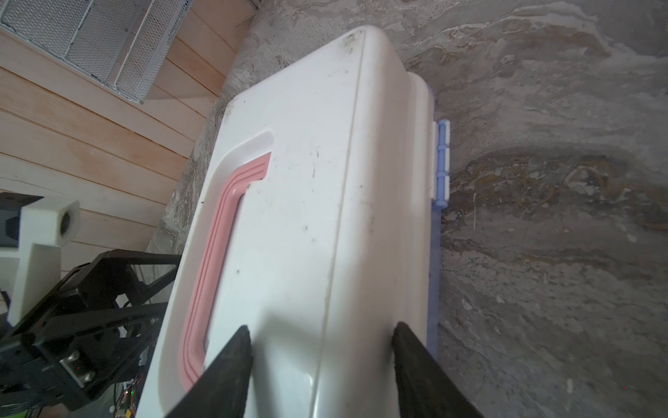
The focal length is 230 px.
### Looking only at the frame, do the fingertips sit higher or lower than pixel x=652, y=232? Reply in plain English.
In the frame, the fingertips appear lower than pixel x=652, y=232.

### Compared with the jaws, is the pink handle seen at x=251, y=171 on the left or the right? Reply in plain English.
The answer is left.

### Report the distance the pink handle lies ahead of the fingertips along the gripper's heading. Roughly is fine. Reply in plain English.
8 centimetres in the pointing direction.

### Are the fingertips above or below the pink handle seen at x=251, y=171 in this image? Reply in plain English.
In the image, the fingertips are below the pink handle seen at x=251, y=171.

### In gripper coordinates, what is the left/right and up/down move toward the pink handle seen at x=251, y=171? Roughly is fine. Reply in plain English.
You'd move 4 centimetres left and 4 centimetres up.

